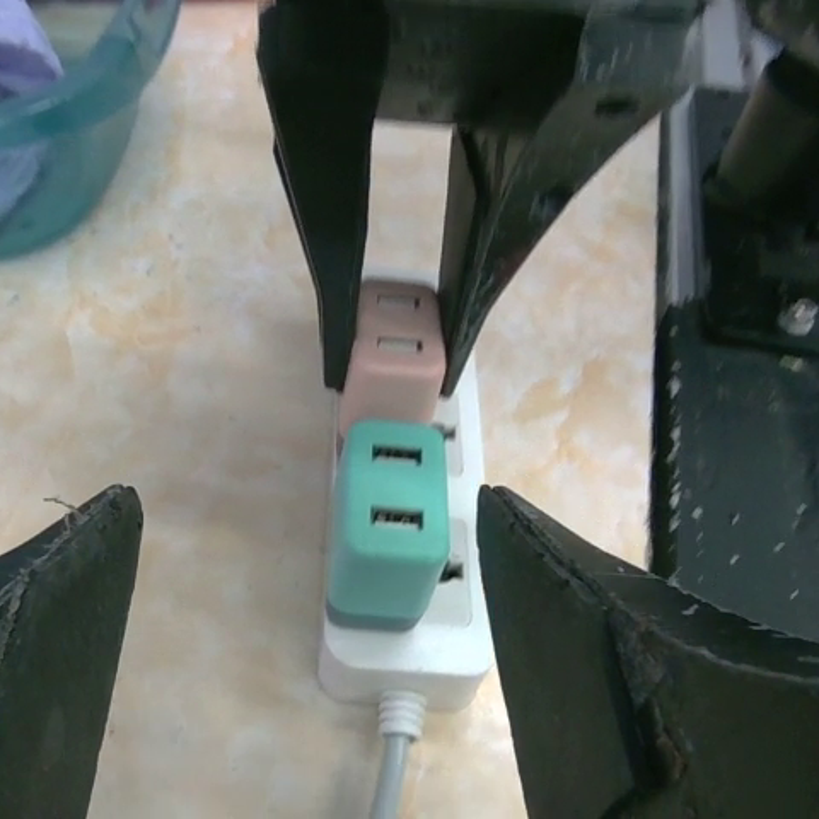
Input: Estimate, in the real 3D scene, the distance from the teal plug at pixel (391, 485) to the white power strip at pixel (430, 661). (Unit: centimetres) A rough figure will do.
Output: About 6 centimetres.
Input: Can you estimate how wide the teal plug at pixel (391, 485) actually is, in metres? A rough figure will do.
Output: About 0.03 metres.
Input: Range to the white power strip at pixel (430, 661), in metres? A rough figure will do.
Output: About 0.20 metres.
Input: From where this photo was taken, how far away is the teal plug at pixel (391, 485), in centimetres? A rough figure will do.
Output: About 18 centimetres.
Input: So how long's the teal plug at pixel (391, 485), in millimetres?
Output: About 54 millimetres.
